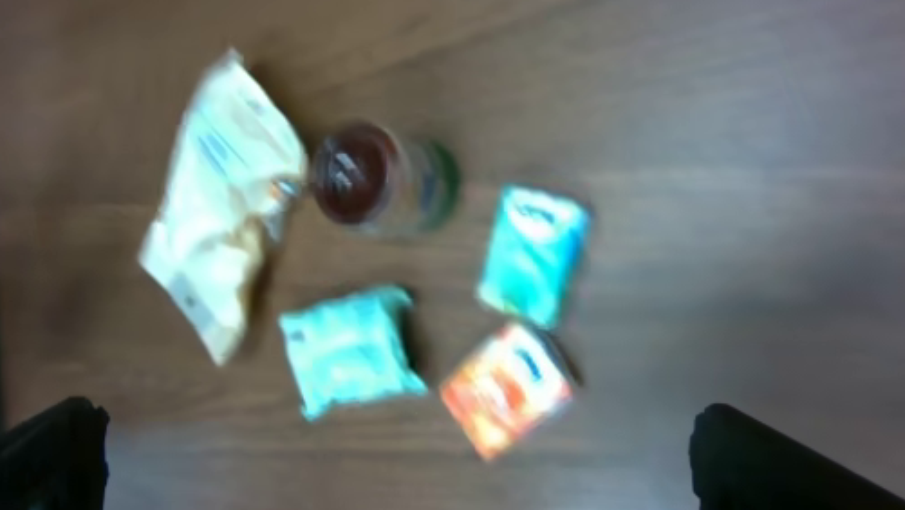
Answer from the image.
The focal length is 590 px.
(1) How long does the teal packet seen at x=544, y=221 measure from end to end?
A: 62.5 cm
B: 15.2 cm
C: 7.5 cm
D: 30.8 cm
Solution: C
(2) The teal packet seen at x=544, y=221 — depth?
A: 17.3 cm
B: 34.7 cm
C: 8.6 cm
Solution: B
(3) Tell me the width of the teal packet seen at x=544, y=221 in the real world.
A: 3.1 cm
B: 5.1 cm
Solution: B
